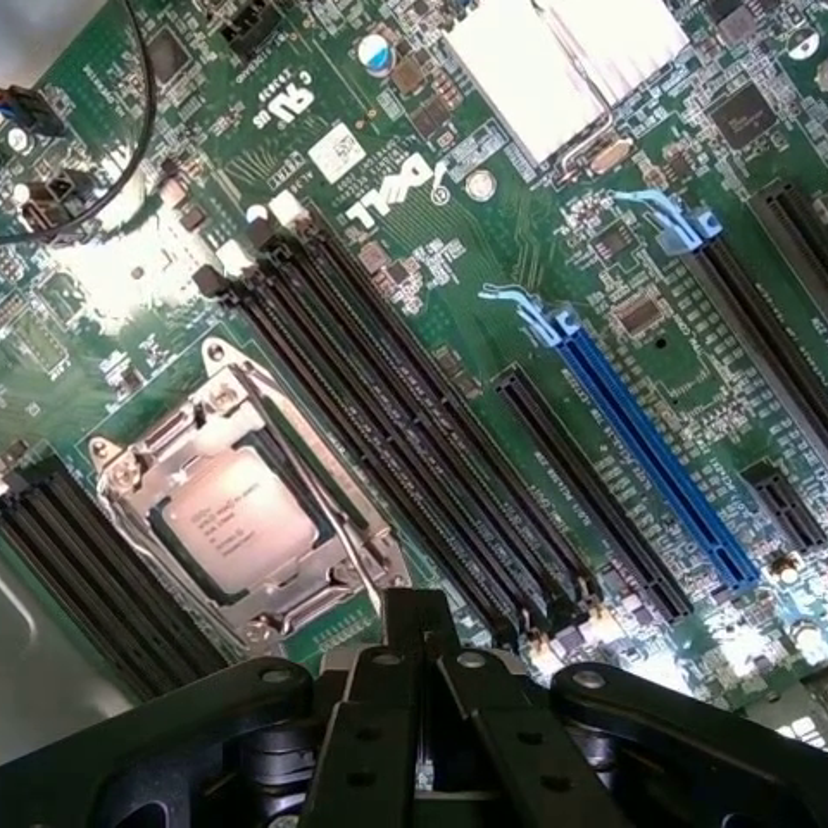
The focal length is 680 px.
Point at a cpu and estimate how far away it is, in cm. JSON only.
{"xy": [230, 518], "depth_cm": 21.9}
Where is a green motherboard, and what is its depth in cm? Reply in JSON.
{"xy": [378, 244], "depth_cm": 19.6}
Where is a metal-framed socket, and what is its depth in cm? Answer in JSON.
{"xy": [135, 499], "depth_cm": 22.7}
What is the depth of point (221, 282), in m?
0.19
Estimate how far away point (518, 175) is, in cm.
18.4
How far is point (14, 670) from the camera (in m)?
0.23
